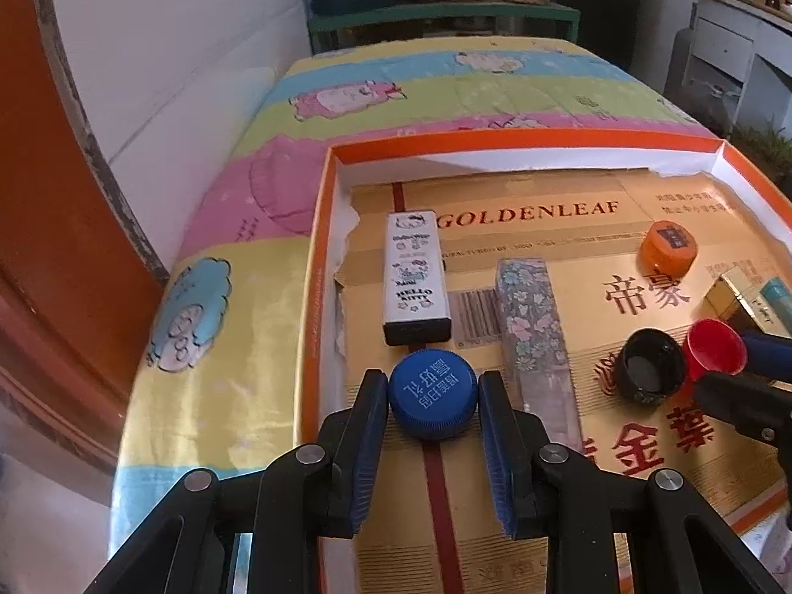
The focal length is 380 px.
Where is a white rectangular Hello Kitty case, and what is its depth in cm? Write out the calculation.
Location: (415, 276)
Edges: (384, 281), (444, 276)
Apparent size = sqrt((444 - 384)^2 + (281 - 276)^2) = 60 px
Real size ≈ 2.4 cm
Distance from the camera = focal length * real size / apparent size = 380 * 2.4 / 60 = 15.2 cm
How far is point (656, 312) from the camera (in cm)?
15.6
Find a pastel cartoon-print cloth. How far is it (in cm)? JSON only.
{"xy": [442, 94], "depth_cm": 34.9}
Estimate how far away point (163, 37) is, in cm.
17.8
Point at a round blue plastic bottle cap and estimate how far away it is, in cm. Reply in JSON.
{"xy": [432, 395], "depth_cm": 11.9}
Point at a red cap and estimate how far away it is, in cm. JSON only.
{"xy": [716, 349], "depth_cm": 13.0}
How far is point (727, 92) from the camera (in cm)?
103.5
